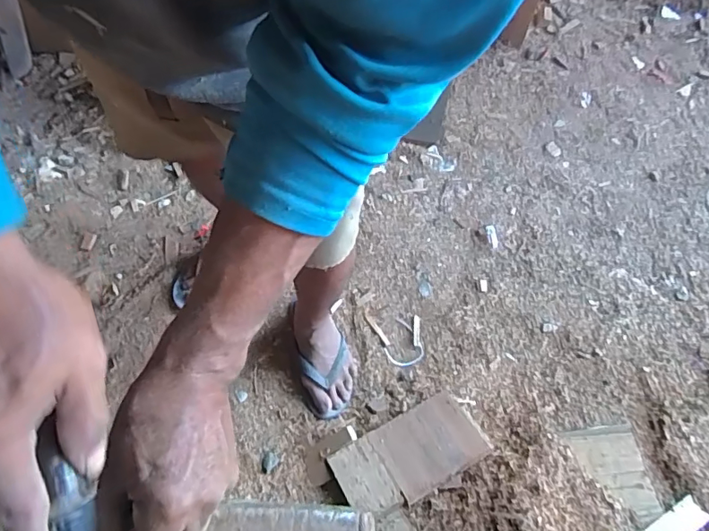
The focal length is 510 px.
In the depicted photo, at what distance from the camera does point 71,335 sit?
25.3 centimetres

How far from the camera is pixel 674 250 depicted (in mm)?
1228

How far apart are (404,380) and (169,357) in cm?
79.3

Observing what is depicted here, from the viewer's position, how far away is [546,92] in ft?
4.462

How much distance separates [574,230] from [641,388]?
0.372m

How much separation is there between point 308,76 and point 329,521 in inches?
11.56

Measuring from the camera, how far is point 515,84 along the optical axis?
1358 millimetres

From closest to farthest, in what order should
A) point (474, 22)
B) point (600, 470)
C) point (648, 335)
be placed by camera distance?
point (474, 22) < point (600, 470) < point (648, 335)

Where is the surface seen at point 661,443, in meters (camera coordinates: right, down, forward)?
(0.592, 0.344, 1.020)

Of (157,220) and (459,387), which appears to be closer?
(459,387)

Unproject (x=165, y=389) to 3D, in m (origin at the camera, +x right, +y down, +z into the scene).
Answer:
(-0.117, 0.076, 0.314)

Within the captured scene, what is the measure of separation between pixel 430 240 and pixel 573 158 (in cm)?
44.4

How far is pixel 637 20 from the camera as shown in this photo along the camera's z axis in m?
1.497

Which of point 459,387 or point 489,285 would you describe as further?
point 489,285

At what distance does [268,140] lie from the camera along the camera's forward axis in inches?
11.42

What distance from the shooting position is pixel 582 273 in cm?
118.0

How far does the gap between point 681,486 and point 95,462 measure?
1065 mm

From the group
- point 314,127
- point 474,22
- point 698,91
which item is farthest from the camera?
point 698,91

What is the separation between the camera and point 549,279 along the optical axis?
1.167m

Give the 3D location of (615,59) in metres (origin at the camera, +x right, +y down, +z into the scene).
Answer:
(0.706, -0.562, 1.387)

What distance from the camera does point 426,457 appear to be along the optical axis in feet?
3.138

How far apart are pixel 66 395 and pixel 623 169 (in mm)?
1375

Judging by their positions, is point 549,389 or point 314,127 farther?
point 549,389
